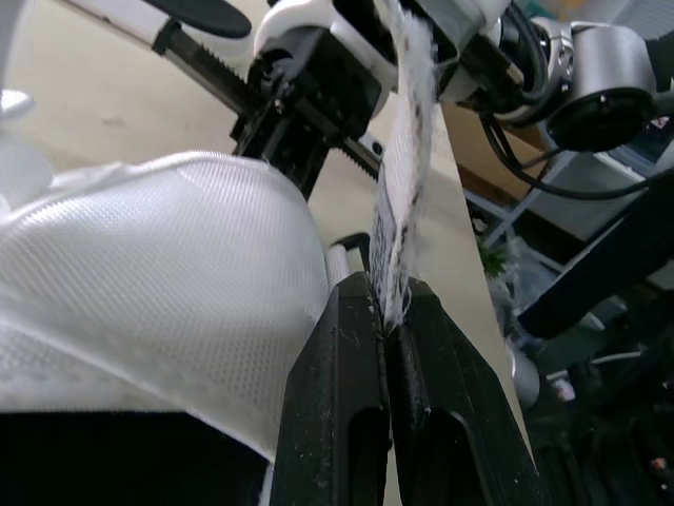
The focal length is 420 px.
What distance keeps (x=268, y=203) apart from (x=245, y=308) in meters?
0.05

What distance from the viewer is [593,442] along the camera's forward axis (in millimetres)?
284

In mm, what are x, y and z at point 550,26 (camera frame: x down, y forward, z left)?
(-144, 258, -135)

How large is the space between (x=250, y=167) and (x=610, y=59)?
25.5cm

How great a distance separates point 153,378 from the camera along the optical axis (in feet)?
0.22

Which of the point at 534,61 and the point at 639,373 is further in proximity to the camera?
the point at 639,373

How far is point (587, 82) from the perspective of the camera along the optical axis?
259 mm

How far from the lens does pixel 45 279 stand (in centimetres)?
7.0

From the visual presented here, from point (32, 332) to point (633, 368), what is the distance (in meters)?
0.58

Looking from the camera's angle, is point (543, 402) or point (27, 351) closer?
point (27, 351)

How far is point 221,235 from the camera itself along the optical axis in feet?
0.34

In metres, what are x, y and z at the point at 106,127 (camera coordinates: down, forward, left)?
(-0.064, 0.205, 0.115)

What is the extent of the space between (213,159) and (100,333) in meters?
0.07

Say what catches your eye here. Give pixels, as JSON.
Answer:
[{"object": "strap", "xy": [405, 157]}]

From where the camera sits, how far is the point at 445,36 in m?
0.12

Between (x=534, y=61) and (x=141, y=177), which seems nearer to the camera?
(x=141, y=177)

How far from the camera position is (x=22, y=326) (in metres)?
0.06

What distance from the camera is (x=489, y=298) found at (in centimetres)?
26.3
